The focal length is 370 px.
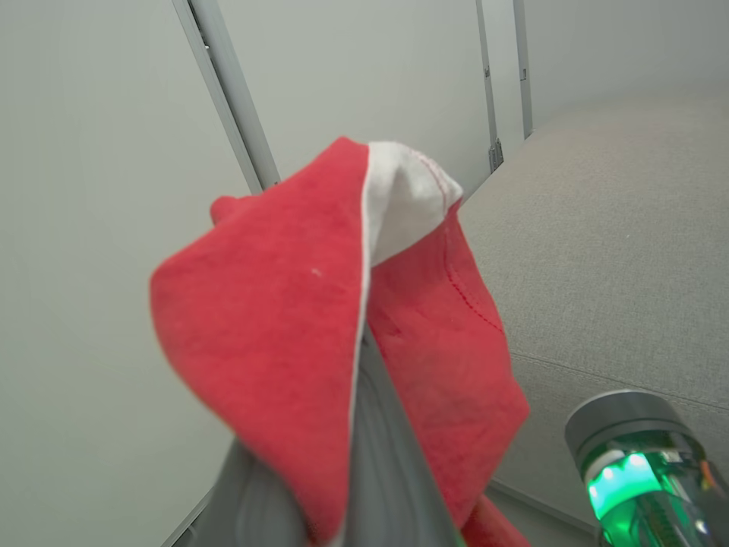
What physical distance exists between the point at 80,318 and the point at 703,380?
0.69m

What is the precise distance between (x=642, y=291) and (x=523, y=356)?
144 mm

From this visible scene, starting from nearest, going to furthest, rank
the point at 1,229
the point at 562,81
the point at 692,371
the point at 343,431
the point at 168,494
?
the point at 343,431
the point at 692,371
the point at 1,229
the point at 168,494
the point at 562,81

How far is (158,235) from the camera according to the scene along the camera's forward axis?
54.0 centimetres

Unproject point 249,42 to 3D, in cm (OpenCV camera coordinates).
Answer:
(-20.0, -40.7, 61.9)

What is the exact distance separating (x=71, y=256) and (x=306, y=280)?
1.744 feet

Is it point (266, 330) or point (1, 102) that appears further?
point (1, 102)

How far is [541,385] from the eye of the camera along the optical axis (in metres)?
0.41

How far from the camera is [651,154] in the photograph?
26.68 inches

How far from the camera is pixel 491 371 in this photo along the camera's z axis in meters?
0.12

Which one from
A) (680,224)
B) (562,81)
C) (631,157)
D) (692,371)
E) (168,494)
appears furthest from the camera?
(562,81)

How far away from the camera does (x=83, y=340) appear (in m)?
0.47

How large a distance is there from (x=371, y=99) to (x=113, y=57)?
58.7cm

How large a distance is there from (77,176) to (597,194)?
757 mm

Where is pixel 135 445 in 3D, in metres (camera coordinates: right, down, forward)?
(-0.355, 0.269, 0.550)

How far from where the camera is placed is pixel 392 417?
65mm

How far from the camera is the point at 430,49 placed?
108.4 cm

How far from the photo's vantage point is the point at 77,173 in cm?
44.4

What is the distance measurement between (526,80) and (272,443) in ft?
5.50

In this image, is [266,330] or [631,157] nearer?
[266,330]

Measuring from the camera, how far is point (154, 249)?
537mm

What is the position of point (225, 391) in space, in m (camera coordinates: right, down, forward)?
(-0.025, 0.021, 0.065)

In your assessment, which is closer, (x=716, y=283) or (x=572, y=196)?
(x=716, y=283)
